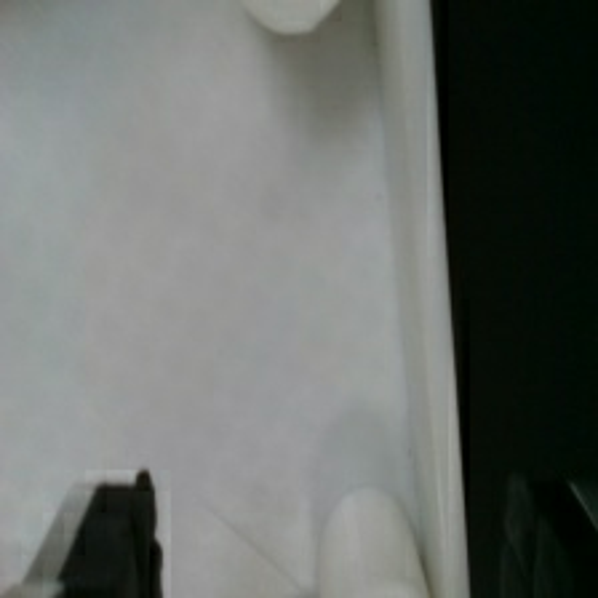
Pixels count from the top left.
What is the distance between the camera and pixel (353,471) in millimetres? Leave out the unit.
136
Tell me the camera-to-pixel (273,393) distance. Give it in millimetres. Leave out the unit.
131
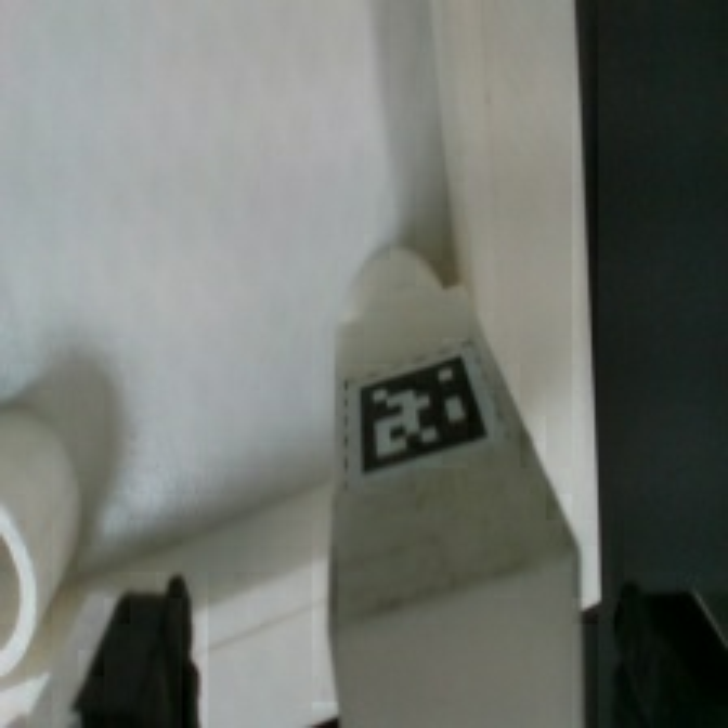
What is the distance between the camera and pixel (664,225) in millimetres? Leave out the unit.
152
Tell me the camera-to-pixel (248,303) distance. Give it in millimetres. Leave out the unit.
145
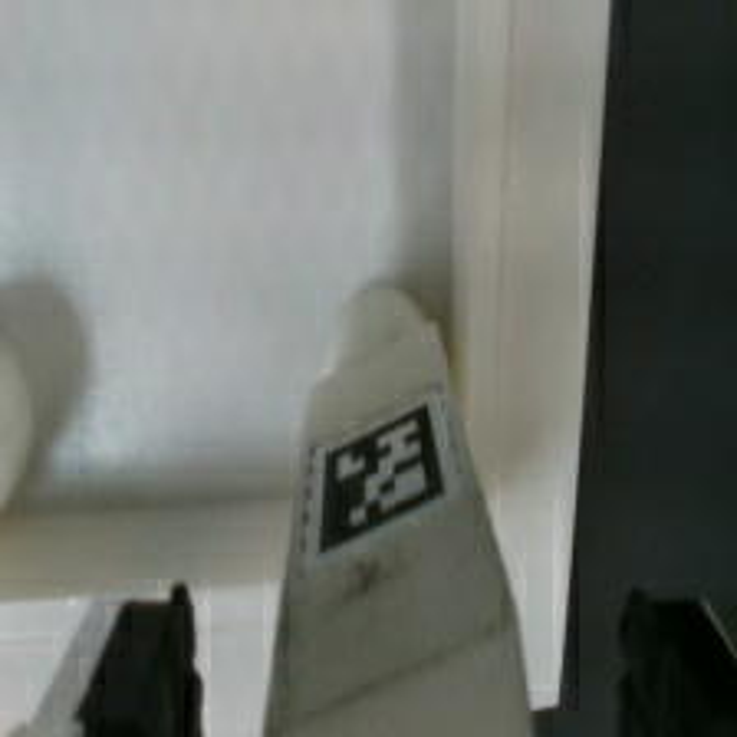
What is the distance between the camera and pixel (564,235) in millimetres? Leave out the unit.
114
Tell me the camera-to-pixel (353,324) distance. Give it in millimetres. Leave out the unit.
131
